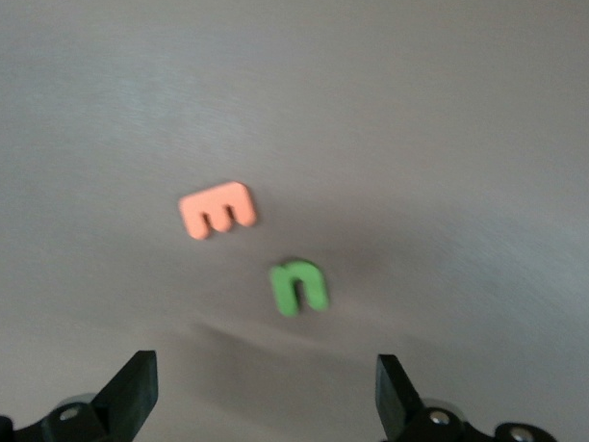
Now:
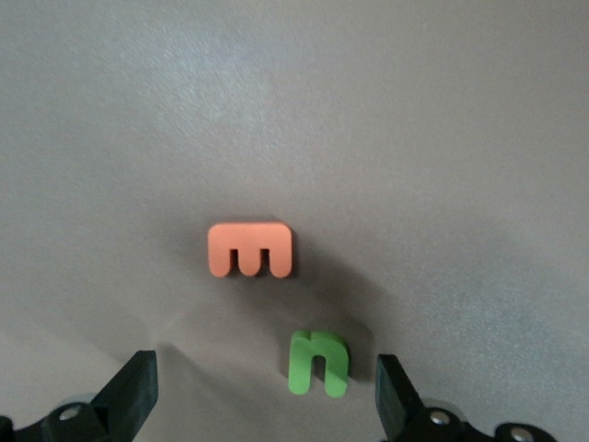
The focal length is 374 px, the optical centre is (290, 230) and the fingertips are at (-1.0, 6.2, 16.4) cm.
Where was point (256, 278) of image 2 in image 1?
[229, 233]
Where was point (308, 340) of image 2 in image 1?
[284, 269]
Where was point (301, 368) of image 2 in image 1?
[285, 294]
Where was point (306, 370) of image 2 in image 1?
[290, 294]
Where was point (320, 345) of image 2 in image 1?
[295, 271]
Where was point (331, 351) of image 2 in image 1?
[306, 274]
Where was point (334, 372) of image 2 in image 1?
[313, 290]
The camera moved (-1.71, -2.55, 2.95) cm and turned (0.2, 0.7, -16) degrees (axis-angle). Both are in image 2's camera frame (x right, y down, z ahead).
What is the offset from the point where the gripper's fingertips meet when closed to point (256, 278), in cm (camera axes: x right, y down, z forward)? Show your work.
In image 1: (229, 233)
Lens distortion: small
Without the rotation = (229, 233) rotated by (-0.2, -0.7, 16) degrees = (226, 217)
Parallax in y = 217 - 278 = -61 px
Pixels from centre = 217 - 230 = -13 px
Depth = (focal length * move down - pixels from centre * move ahead) / parallax = (374 * (-2.55) - (-13) * 2.95) / (-61) = (-953.7 - (-38.35)) / (-61) = -915.35 / (-61) = 15.0 cm
Right of the camera = (x - centre x) * depth / focal length = (256 - 290) * 15.0 / 374 = -1.4 cm
Down from the camera = (y - centre y) * depth / focal length = (278 - 230) * 15.0 / 374 = 1.9 cm
From the fingertips = (right, down, depth) - fingertips = (-1.4, 1.9, 15.0) - (-1.0, 6.2, 16.4) = (-0.4, -4.3, -1.4) cm
Would closing now pinch that exact spot? no
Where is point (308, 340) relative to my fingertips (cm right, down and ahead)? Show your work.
In image 1: (284, 269)
Lens distortion: small
Without the rotation = (284, 269) rotated by (-0.2, -0.7, 16) degrees = (269, 267)
Parallax in y = 267 - 340 = -73 px
Pixels from centre = 267 - 230 = 37 px
Depth = (focal length * move down - pixels from centre * move ahead) / parallax = (374 * (-2.55) - 37 * 2.95) / (-73) = (-953.7 - 109.15) / (-73) = -1062.85 / (-73) = 14.6 cm
Right of the camera = (x - centre x) * depth / focal length = (308 - 290) * 14.6 / 374 = 0.7 cm
Down from the camera = (y - centre y) * depth / focal length = (340 - 230) * 14.6 / 374 = 4.3 cm
From the fingertips = (right, down, depth) - fingertips = (0.7, 4.3, 14.6) - (-1.0, 6.2, 16.4) = (1.7, -1.9, -1.8) cm
Would closing now pinch that exact spot? no
